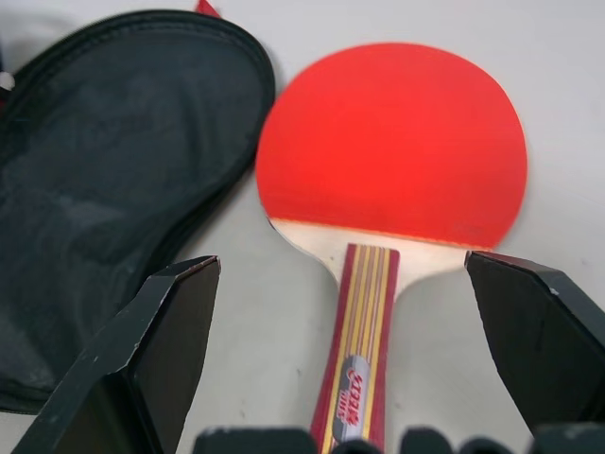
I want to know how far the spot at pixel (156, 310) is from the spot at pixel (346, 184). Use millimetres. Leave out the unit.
153
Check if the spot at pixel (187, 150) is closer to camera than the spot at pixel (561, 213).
Nope.
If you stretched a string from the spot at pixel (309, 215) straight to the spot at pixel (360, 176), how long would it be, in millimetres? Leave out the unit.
37
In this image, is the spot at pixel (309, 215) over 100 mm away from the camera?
Yep.
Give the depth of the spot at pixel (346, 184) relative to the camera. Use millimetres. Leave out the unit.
206
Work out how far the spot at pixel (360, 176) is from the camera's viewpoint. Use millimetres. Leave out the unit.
207
